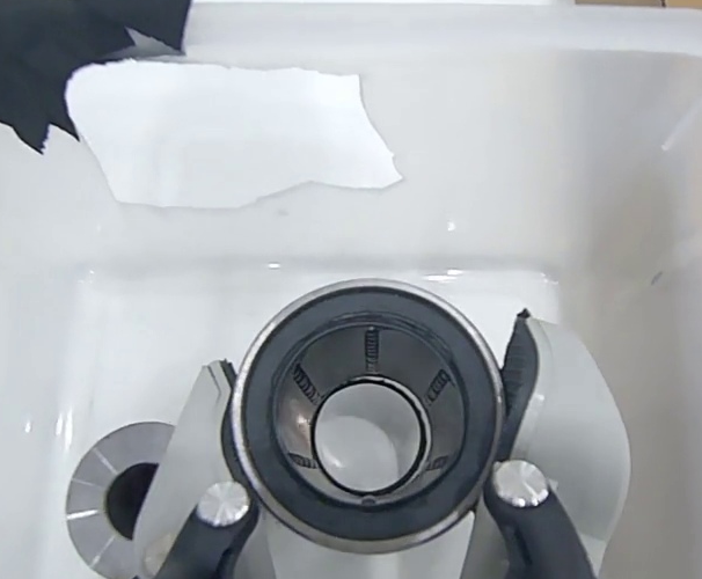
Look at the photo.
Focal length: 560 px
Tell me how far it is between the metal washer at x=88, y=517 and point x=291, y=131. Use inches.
approx 4.0 inches

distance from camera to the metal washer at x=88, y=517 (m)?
It's about 0.128 meters away.

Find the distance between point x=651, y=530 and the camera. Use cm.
Roughly 12.6 centimeters.

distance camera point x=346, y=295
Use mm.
The depth is 111 millimeters.

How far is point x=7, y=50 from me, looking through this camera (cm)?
That's 11.9 centimeters.

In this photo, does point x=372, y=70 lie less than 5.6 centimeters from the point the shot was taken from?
no

